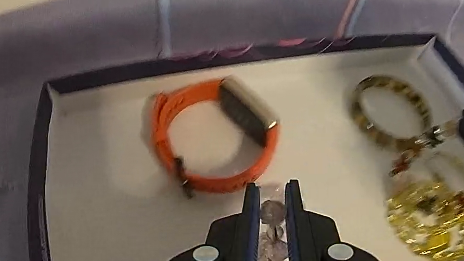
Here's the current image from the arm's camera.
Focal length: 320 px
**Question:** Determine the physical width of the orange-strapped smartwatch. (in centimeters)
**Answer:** 6.5

